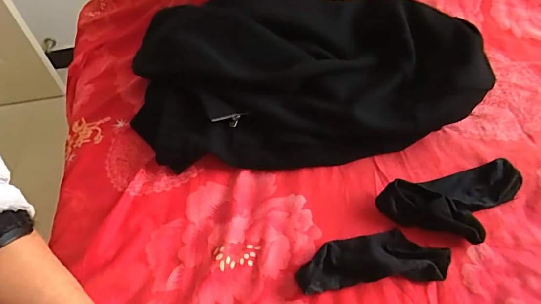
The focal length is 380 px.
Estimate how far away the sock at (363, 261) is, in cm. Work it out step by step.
Edge pixels: (297, 270), (450, 253)
Physical size ≈ 20.6 cm
Apparent size = √((450 - 297)² + (270 - 253)²) = 154 px
Distance = focal length × physical size / apparent size = 380 × 20.6 / 154 = 50.8 cm
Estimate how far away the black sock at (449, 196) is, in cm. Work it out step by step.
Edge pixels: (377, 209), (523, 180)
Physical size ≈ 21.4 cm
Apparent size = √((523 - 377)² + (209 - 180)²) = 149 px
Distance = focal length × physical size / apparent size = 380 × 21.4 / 149 = 54.6 cm
